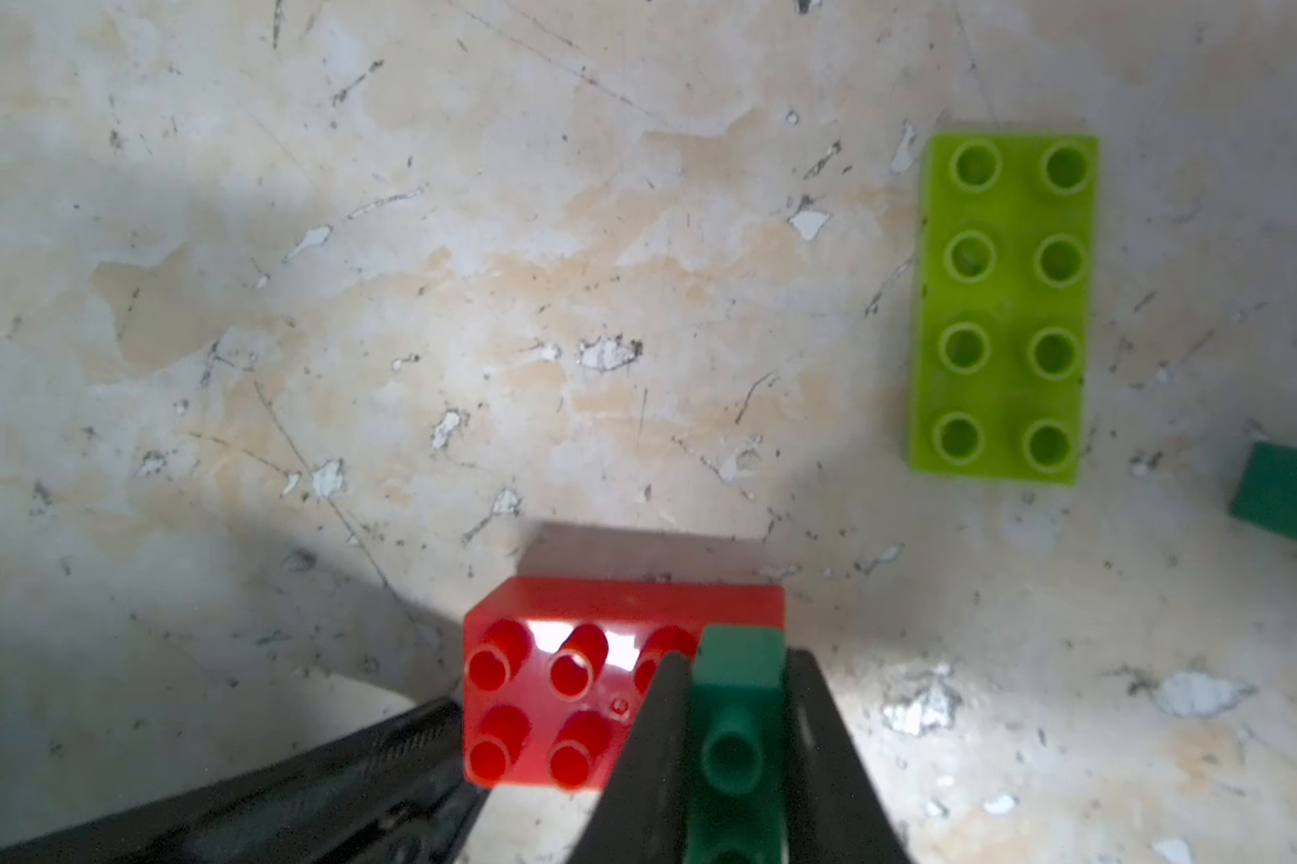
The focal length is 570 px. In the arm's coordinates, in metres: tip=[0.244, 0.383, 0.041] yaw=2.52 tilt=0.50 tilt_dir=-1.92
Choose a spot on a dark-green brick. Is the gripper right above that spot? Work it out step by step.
Dark-green brick: pixel (737, 744)
Spot straight below the gripper: (724, 683)
Gap right in the picture ≈ 0.004 m
Gap up in the picture ≈ 0.000 m
Picture right, in the arm's axes = (cos(yaw), sin(yaw)) = (cos(2.52), sin(2.52)) = (-0.813, 0.582)
Picture up, in the arm's axes = (-sin(yaw), cos(yaw)) = (-0.582, -0.813)
Move = gap right × picture right + gap up × picture up = 0.004 × (-0.813, 0.582) + 0.000 × (-0.582, -0.813) = (-0.003, 0.002) m
Goal = tip + move = (0.244, 0.383) + (-0.003, 0.002) = (0.241, 0.385) m
Length of the move = √((-0.003)² + 0.002²) = 0.004 m
Lined up (within 0.02 m)? 0.004 < 0.02, so yes
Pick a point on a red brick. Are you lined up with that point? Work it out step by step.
Red brick: pixel (552, 687)
Spot straight below the gripper: (724, 683)
Gap right in the picture ≈ -0.033 m
Gap up in the picture ≈ -0.007 m
Picture right, in the arm's axes = (cos(yaw), sin(yaw)) = (cos(2.52), sin(2.52)) = (-0.813, 0.582)
Picture up, in the arm's axes = (-sin(yaw), cos(yaw)) = (-0.582, -0.813)
Move = gap right × picture right + gap up × picture up = -0.033 × (-0.813, 0.582) + (-0.007) × (-0.582, -0.813) = (0.031, -0.014) m
Goal = tip + move = (0.244, 0.383) + (0.031, -0.014) = (0.275, 0.369) m
Length of the move = √(0.031² + (-0.014)²) = 0.034 m
Lined up (within 0.02 m)? 0.034 ≥ 0.02, so no
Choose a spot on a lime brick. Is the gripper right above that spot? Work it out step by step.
Lime brick: pixel (1002, 303)
Spot straight below the gripper: (724, 683)
Gap right in the picture ≈ 0.050 m
Gap up in the picture ≈ 0.061 m
Picture right, in the arm's axes = (cos(yaw), sin(yaw)) = (cos(2.52), sin(2.52)) = (-0.813, 0.582)
Picture up, in the arm's axes = (-sin(yaw), cos(yaw)) = (-0.582, -0.813)
Move = gap right × picture right + gap up × picture up = 0.050 × (-0.813, 0.582) + 0.061 × (-0.582, -0.813) = (-0.076, -0.020) m
Goal = tip + move = (0.244, 0.383) + (-0.076, -0.020) = (0.168, 0.363) m
Length of the move = √((-0.076)² + (-0.020)²) = 0.079 m
Lined up (within 0.02 m)? 0.079 ≥ 0.02, so no
